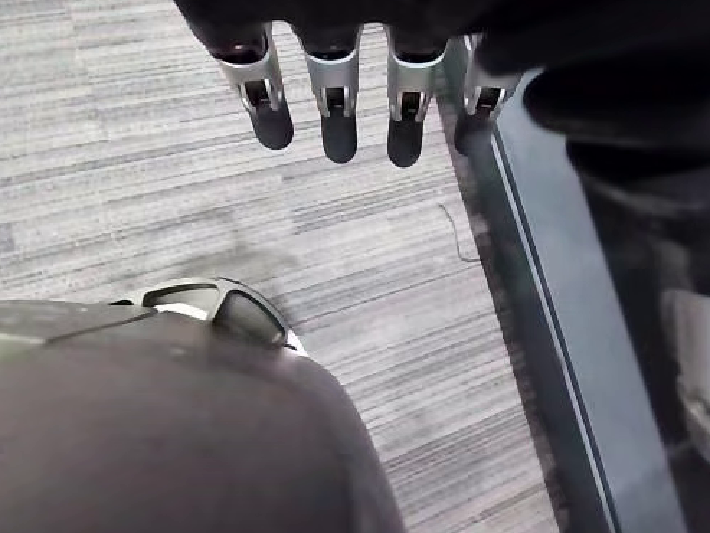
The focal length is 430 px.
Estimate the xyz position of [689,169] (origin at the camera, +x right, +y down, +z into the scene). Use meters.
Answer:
(0.052, -0.015, 0.064)

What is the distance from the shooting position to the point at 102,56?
0.597 m

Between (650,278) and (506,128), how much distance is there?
28.3cm

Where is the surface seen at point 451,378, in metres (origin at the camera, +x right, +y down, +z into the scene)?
(0.144, 0.165, 0.644)

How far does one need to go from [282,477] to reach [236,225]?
1.651 ft

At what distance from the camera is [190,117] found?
2.000 ft

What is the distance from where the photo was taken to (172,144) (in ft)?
1.970

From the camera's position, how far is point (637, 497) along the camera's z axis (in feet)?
1.729

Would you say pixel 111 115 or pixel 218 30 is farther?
pixel 111 115

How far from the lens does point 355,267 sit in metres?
0.629

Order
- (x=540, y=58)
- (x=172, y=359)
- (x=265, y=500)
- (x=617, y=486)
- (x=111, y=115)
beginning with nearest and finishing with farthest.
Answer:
1. (x=540, y=58)
2. (x=265, y=500)
3. (x=172, y=359)
4. (x=617, y=486)
5. (x=111, y=115)

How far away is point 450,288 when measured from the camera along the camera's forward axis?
0.656 metres

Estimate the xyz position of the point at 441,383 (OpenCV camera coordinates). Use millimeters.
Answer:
(128, 172, 640)

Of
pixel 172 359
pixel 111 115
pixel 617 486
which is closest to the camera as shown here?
pixel 172 359

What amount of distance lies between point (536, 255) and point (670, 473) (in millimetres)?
329

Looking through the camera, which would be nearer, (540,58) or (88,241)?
(540,58)

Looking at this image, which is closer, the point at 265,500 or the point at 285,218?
the point at 265,500

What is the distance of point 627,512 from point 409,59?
626 millimetres

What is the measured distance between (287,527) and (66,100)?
25.13 inches

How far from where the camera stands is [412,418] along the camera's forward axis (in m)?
0.627

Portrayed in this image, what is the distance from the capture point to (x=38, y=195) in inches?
22.17

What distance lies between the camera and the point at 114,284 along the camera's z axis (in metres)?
0.569

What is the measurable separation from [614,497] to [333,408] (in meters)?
0.525
